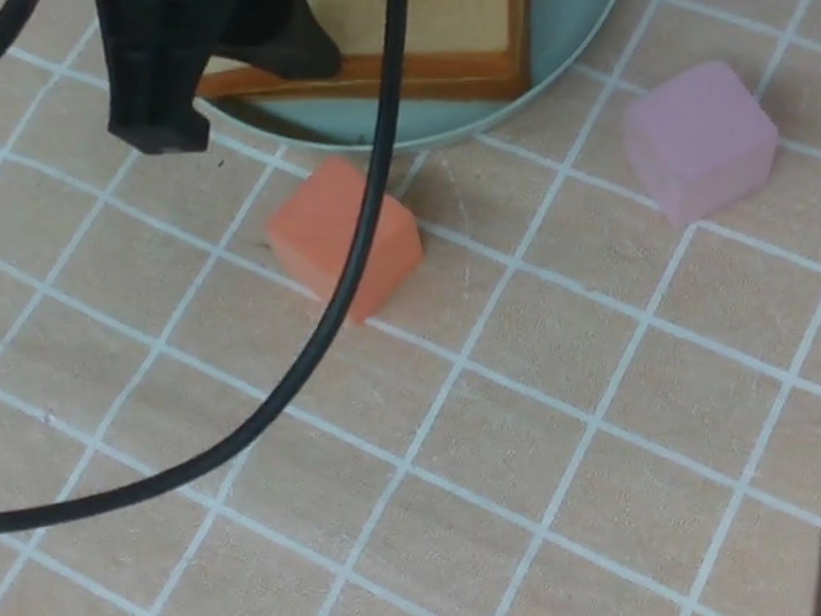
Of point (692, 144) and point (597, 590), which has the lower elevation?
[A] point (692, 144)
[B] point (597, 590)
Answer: B
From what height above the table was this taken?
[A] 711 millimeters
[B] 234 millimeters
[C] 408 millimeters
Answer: C
